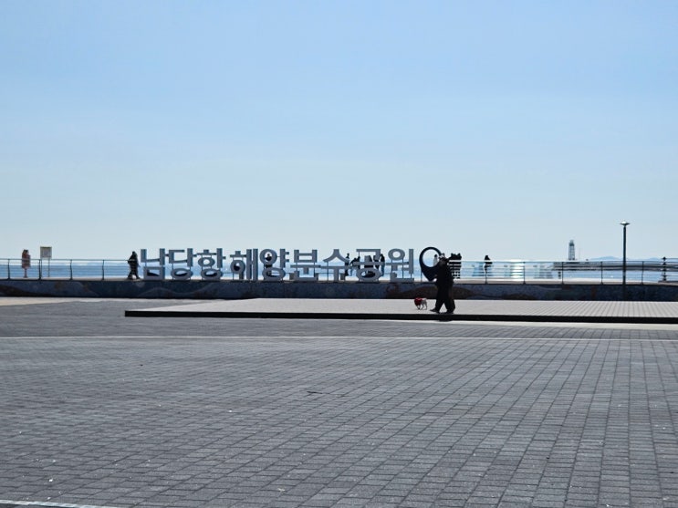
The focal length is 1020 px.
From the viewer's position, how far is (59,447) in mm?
8391

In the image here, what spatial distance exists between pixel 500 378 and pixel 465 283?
3062cm

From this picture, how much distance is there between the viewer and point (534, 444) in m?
8.48

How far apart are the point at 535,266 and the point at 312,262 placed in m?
9.94

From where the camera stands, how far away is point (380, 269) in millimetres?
45594

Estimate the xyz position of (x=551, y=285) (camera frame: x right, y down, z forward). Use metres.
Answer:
(8.76, 1.28, 42.09)

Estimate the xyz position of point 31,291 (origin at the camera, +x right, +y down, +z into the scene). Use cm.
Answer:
(-1445, 176, 4800)

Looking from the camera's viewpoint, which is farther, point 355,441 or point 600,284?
point 600,284

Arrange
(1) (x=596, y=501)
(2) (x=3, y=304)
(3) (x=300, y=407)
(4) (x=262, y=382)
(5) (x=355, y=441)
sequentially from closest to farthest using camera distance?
(1) (x=596, y=501)
(5) (x=355, y=441)
(3) (x=300, y=407)
(4) (x=262, y=382)
(2) (x=3, y=304)

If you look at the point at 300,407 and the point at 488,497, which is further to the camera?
the point at 300,407

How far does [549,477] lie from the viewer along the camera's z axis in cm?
719

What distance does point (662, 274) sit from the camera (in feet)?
152

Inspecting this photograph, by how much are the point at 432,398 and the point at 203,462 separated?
4.20m

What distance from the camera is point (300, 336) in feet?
70.5

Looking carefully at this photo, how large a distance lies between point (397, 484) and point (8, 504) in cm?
253

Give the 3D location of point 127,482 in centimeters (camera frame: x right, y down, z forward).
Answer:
(-146, 158, 706)

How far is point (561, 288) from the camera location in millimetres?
42062

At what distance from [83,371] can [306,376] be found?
3120mm

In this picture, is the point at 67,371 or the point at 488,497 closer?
the point at 488,497

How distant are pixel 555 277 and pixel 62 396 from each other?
123 ft

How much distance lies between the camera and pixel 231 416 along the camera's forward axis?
397 inches

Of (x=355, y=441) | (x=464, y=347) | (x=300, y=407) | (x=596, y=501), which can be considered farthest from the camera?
(x=464, y=347)

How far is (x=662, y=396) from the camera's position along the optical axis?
11570mm
